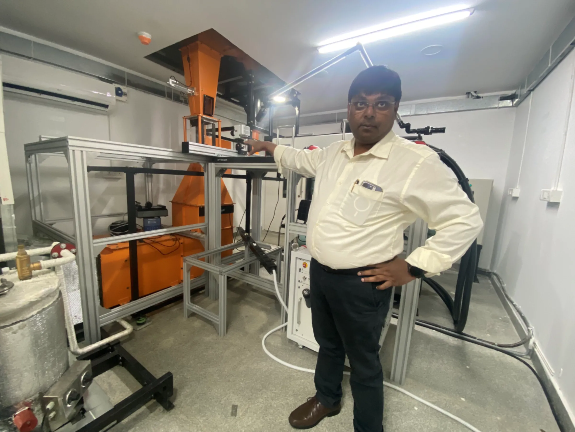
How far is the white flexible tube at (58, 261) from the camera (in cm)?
102.4
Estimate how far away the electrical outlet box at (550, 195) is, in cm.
178.5
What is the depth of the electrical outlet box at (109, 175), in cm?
280.3
